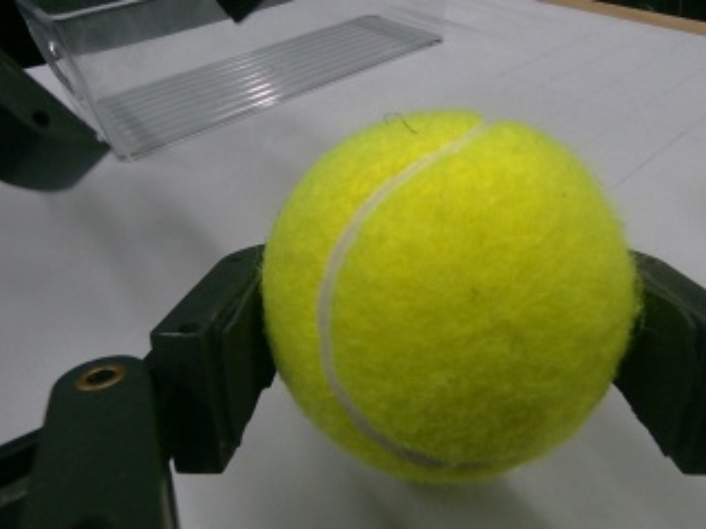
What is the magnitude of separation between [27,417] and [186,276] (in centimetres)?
6.7

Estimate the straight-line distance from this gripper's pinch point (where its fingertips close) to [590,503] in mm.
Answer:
67

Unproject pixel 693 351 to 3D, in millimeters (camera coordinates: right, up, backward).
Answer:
(46, -12, -61)

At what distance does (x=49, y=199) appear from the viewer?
24.4 cm

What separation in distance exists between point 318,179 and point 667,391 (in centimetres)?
5.9

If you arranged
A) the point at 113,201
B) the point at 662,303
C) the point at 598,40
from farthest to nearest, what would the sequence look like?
the point at 598,40
the point at 113,201
the point at 662,303

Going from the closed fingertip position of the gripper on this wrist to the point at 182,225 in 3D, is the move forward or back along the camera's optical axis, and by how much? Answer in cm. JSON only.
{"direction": "forward", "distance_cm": 10.6}

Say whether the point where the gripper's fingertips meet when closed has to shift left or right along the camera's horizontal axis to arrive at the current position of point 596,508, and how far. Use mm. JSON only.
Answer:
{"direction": "right", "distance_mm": 41}

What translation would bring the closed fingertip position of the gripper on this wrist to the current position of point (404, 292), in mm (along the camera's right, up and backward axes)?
(-13, 3, 59)

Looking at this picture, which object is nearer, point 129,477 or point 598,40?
point 129,477

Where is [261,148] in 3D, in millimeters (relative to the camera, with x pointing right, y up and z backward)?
(-48, 62, -262)

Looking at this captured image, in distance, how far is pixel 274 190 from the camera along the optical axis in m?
0.231

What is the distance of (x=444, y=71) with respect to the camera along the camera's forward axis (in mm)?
318

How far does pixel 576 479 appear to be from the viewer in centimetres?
11.9

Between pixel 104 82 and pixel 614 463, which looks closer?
pixel 614 463

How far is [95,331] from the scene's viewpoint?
0.580 ft

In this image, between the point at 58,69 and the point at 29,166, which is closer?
the point at 29,166

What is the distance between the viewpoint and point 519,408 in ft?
0.186

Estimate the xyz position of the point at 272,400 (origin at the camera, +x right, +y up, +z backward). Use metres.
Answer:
(-0.023, -0.040, -0.144)

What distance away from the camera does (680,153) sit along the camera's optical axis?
22.1cm

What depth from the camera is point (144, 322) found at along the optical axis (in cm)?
17.7

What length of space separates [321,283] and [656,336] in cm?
5.3

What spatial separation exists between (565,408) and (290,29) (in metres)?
0.287

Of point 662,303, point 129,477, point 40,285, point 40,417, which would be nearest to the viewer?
point 129,477

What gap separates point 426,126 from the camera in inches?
2.31

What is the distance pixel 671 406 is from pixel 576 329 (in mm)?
26

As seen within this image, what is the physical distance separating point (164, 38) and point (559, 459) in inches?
10.15
